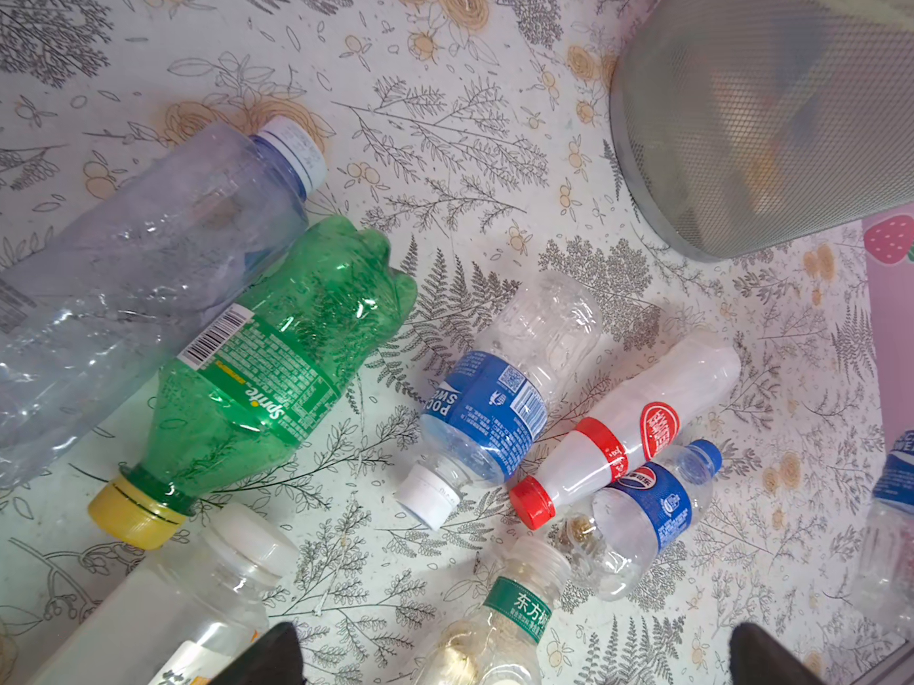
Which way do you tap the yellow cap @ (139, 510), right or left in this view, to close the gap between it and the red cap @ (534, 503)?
right
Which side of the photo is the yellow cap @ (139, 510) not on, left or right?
right
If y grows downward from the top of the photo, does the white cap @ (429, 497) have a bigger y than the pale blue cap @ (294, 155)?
yes
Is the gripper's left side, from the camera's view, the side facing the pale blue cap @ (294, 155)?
yes
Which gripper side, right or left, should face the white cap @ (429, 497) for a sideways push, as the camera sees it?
left
